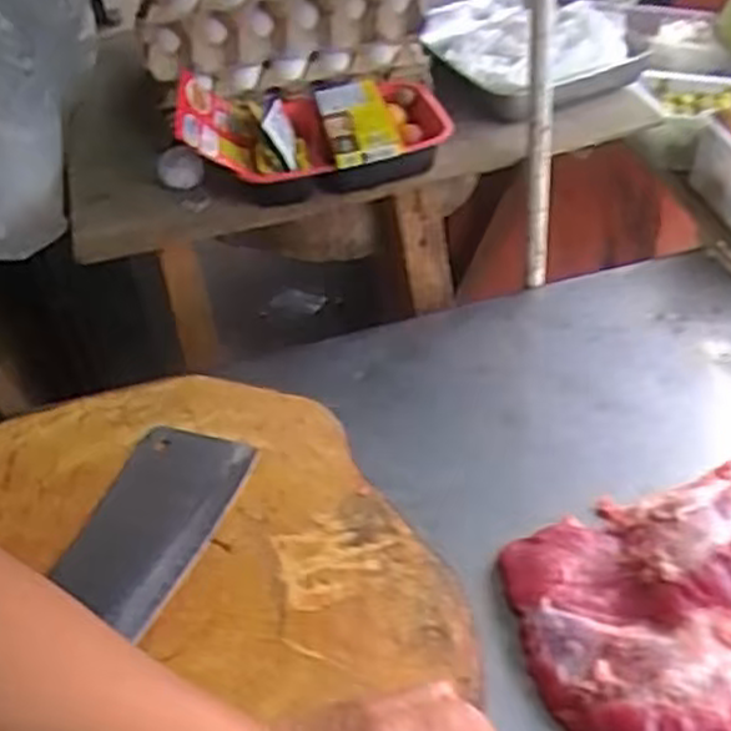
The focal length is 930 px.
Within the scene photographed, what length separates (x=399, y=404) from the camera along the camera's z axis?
2.852 ft

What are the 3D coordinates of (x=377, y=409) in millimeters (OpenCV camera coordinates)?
(11, 41, 866)

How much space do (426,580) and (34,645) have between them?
27.8 cm

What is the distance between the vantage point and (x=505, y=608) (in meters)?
0.723

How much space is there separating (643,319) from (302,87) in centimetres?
42.0

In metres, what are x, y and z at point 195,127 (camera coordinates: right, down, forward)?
(-0.159, -0.223, 0.854)

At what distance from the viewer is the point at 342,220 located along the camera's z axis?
943mm

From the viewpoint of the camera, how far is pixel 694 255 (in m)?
1.007

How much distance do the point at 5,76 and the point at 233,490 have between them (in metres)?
0.522

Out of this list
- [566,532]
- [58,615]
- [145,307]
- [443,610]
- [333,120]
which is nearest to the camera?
[58,615]

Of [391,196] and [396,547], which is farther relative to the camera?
[391,196]

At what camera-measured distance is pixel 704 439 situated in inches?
31.73

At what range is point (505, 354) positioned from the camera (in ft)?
2.970

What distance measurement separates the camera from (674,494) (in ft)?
2.424

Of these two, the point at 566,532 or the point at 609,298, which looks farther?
the point at 609,298

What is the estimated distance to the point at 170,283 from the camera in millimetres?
1266

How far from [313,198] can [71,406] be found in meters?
0.298

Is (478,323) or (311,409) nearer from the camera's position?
(311,409)

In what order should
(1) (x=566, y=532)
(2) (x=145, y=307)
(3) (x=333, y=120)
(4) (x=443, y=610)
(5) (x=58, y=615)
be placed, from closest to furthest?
(5) (x=58, y=615)
(4) (x=443, y=610)
(1) (x=566, y=532)
(3) (x=333, y=120)
(2) (x=145, y=307)

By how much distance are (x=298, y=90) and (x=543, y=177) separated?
26.8 centimetres

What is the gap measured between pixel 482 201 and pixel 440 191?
175 mm

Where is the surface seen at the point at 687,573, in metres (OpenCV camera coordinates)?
(0.230, 0.148, 0.675)

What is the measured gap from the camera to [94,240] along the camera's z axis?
2.917ft
